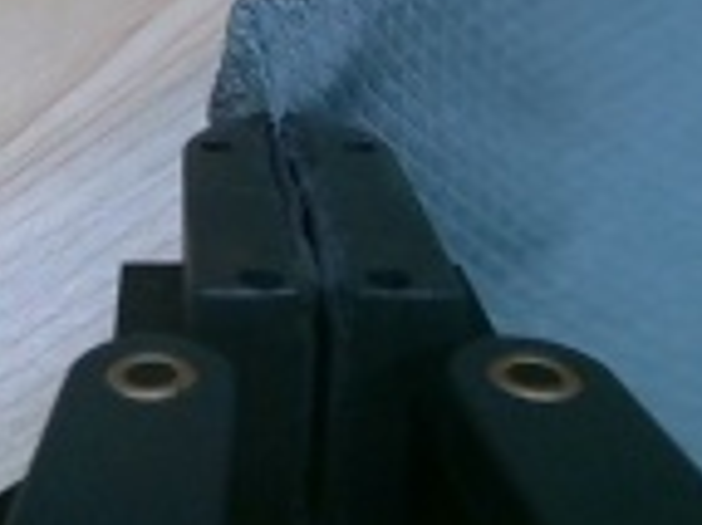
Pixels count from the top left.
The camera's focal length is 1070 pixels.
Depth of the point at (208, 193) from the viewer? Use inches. 3.6 inches.
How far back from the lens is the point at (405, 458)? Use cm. 8.1 centimeters.
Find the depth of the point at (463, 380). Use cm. 7.5 centimeters.
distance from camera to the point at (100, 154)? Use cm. 14.0 centimeters.
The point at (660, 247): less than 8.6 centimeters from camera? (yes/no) No.
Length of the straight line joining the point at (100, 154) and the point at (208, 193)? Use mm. 54 millimeters.
